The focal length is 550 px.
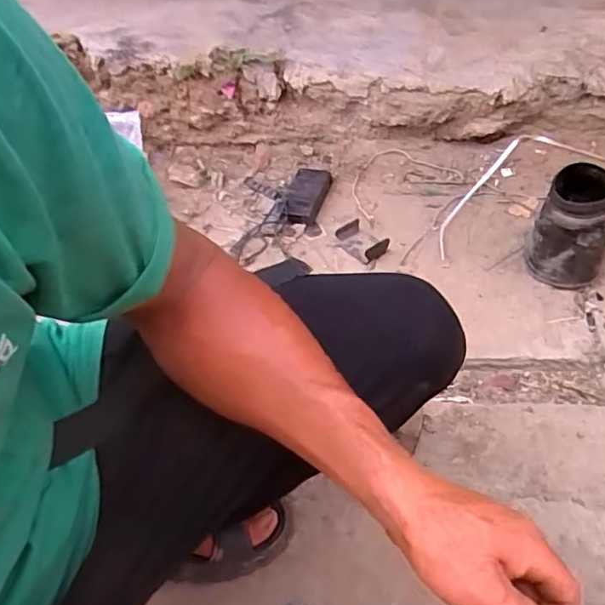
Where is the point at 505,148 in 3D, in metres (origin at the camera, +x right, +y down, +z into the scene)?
(0.473, -0.360, 1.213)

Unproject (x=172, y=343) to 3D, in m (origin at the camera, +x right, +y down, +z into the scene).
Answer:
(-0.087, 0.028, 0.405)

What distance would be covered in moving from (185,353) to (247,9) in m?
1.20

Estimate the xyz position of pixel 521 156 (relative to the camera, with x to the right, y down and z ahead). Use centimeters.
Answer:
(50.5, -33.7, 119.4)

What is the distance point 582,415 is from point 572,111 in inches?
30.60

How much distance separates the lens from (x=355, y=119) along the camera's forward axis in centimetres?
125.7

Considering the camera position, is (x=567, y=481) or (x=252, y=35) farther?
(x=252, y=35)

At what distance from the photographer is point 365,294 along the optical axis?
47.9cm

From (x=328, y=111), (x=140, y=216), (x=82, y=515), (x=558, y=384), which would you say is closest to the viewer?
(x=140, y=216)

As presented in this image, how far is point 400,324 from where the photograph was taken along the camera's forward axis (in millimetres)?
457

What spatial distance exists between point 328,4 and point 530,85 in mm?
568

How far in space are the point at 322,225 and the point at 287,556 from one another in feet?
2.09

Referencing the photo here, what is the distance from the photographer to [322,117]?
128.6 centimetres

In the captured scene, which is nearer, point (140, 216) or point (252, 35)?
point (140, 216)

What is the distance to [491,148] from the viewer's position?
1221 millimetres

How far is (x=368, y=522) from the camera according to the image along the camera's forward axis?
0.67m

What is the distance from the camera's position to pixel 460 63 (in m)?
1.18

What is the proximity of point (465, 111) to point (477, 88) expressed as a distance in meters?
0.05

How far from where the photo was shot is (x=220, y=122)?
1.32 m

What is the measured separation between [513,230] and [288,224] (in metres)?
0.45

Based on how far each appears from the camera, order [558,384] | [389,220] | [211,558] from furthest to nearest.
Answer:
[389,220], [558,384], [211,558]

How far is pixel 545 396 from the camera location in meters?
0.79
